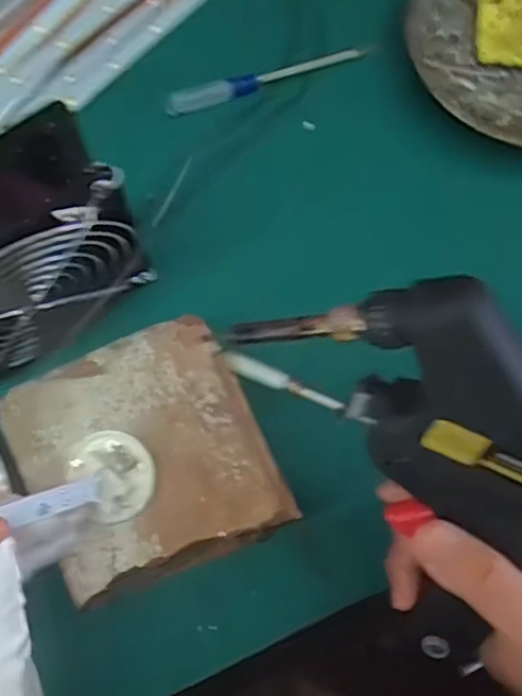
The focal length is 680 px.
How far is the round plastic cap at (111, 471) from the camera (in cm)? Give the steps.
Edges: (111, 430), (111, 524)
True size across the view ≈ 4.0 cm
Size in pixels = 524 - 430 = 94 px
Depth = focal length · true size / size in pixels = 680 · 4.0 / 94 = 28.9 cm
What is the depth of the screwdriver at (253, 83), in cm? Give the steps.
Edges: (165, 107), (366, 49)
True size across the view ≈ 12.1 cm
Size in pixels = √((366 - 165)² + (107 - 49)²) = 209 px
Depth = focal length · true size / size in pixels = 680 · 12.1 / 209 = 39.4 cm
